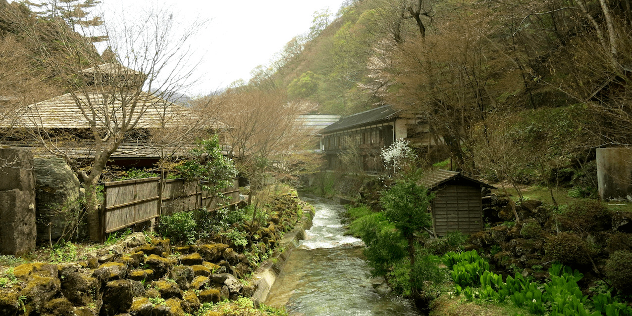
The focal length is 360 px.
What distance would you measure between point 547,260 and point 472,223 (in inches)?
166

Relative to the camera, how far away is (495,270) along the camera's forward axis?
10.7 m

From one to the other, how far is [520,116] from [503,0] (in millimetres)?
5842

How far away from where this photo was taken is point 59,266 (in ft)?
19.0

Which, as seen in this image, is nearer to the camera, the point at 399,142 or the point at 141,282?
the point at 141,282

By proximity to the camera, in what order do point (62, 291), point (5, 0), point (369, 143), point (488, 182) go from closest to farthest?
point (62, 291), point (5, 0), point (488, 182), point (369, 143)

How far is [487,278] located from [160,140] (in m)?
9.15

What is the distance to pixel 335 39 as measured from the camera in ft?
159

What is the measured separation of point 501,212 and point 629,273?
21.1 ft

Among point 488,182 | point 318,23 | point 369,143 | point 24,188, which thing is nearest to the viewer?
point 24,188

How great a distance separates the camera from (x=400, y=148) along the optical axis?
22172mm

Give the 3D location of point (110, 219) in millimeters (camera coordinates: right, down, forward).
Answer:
(-4610, 1376, 8117)

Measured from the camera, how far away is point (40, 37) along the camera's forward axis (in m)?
9.64

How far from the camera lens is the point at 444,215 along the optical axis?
13398mm

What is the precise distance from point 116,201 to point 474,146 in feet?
42.6

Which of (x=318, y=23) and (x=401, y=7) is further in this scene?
(x=318, y=23)

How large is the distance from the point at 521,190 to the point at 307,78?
39.5 metres

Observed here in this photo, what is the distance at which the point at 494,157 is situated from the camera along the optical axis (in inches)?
474

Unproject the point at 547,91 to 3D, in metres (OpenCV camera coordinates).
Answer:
(12.56, -3.63, 19.66)

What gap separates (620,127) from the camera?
34.1 feet

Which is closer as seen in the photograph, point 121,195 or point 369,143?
point 121,195

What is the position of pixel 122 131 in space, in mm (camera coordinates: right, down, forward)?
(-4490, -619, 8391)

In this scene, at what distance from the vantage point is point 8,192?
21.0 feet
